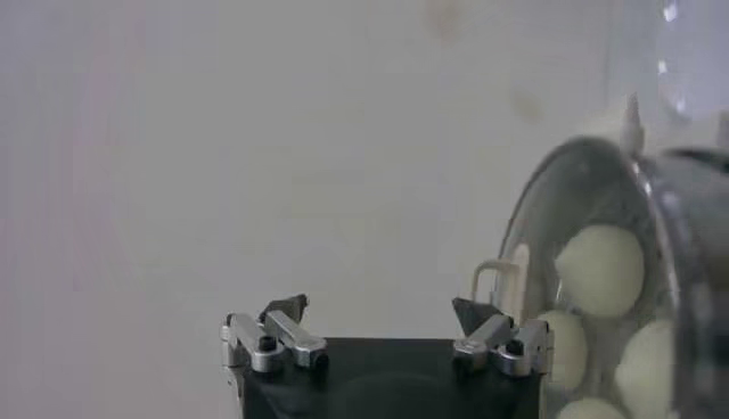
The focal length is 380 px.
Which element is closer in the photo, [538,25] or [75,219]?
[75,219]

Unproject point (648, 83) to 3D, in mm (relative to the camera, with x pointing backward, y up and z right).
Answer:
(-689, 244, 526)

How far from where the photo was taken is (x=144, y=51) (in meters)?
0.722

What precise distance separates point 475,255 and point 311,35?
0.535 metres

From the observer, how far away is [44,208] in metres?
0.683

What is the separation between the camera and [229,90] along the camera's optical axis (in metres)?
0.743

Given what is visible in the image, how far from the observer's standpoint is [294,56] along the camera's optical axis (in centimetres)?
74.7

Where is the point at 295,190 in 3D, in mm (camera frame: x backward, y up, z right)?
(-703, 47, -129)

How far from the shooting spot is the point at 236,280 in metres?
0.673

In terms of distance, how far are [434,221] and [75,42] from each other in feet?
2.488

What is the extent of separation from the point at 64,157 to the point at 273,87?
1.336 feet

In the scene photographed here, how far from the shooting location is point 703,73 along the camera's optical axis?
0.546 metres

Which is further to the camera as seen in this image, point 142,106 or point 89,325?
point 142,106

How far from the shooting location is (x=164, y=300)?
2.206 feet

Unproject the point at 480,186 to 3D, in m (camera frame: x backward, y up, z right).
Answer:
(-0.686, 0.054, 0.211)

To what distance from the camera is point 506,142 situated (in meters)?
0.700

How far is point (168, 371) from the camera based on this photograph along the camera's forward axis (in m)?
0.644

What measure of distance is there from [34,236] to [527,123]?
3.069 feet

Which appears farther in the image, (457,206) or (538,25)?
(538,25)

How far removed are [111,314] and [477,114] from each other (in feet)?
2.511

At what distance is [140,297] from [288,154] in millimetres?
374
